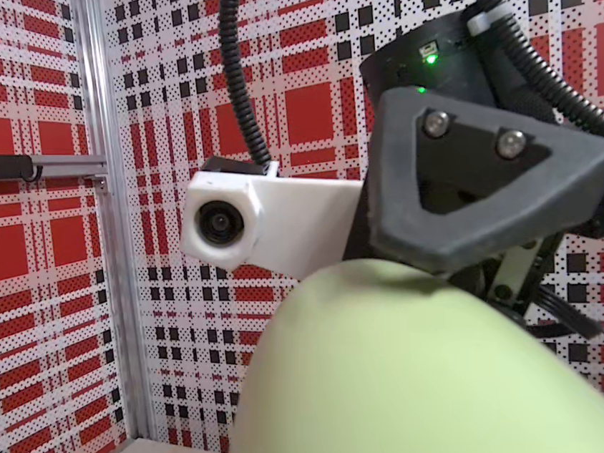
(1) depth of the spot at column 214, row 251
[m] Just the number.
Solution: 0.204
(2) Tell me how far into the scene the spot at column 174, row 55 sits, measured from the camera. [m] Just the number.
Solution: 0.752
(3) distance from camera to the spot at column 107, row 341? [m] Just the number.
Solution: 0.810
